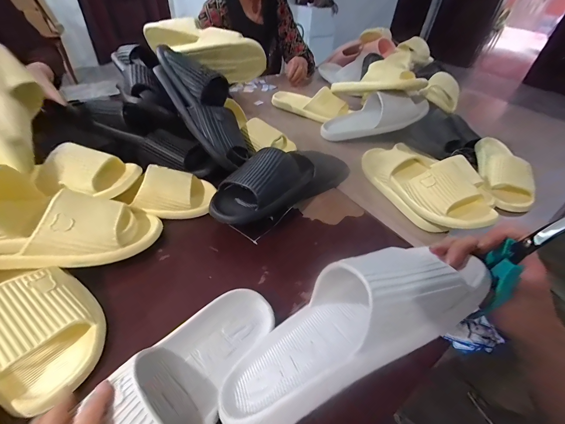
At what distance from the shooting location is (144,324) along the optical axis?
336 millimetres

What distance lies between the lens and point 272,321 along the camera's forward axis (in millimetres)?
333

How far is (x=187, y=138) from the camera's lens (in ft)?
1.776

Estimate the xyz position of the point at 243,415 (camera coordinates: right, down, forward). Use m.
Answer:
(-0.032, 0.168, 0.226)

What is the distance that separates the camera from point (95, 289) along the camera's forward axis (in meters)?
0.354

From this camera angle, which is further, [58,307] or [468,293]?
[58,307]

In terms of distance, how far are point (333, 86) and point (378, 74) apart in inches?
6.29

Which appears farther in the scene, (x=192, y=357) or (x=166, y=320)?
(x=166, y=320)

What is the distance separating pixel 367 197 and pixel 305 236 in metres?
0.172

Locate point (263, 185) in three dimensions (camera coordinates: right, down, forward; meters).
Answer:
(-0.029, -0.040, 0.414)

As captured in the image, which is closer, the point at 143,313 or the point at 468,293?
the point at 468,293

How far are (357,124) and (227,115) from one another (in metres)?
0.321

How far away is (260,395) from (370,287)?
0.451 ft

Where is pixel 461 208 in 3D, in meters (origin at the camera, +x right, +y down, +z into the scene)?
(0.300, -0.005, 0.458)

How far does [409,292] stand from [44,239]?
16.01 inches

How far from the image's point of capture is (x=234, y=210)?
1.399ft

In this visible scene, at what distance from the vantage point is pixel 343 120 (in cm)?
68.3

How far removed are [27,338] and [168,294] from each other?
0.140 m

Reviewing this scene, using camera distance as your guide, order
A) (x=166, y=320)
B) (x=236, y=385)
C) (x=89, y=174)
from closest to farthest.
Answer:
(x=236, y=385) < (x=166, y=320) < (x=89, y=174)

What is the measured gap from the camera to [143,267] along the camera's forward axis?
0.389 metres

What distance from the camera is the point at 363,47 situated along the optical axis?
1.056m

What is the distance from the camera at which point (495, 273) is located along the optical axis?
0.252 meters

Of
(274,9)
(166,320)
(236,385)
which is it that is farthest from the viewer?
(274,9)
